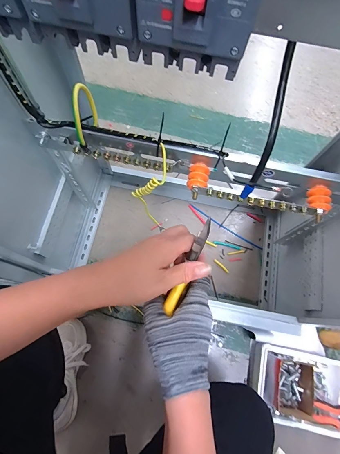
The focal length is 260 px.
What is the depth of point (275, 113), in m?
0.33
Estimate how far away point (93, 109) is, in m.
0.39
